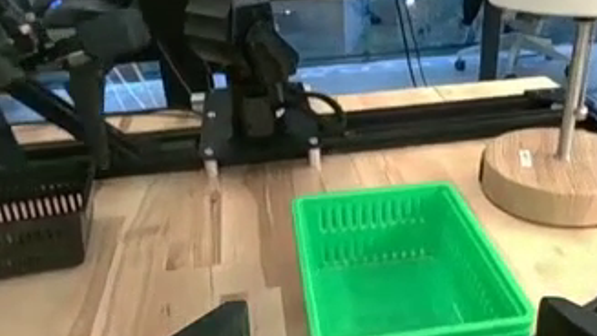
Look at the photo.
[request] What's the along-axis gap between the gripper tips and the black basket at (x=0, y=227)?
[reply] About 310 millimeters, forward only.
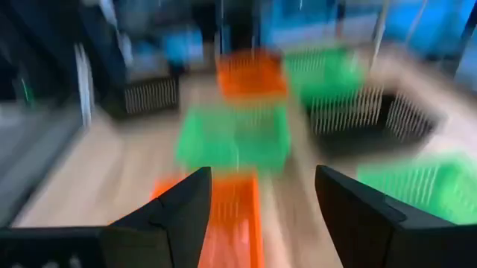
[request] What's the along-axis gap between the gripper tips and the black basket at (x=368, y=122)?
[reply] About 287 millimeters, forward only.
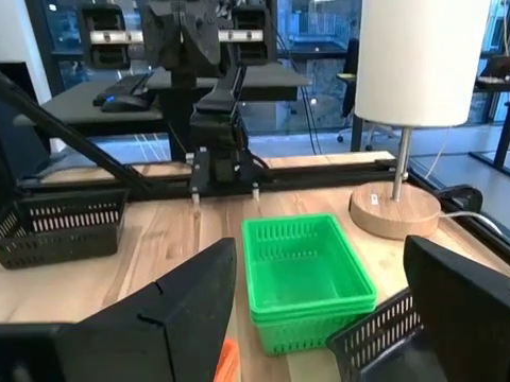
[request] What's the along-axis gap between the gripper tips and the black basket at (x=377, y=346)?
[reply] About 153 millimeters, forward only.
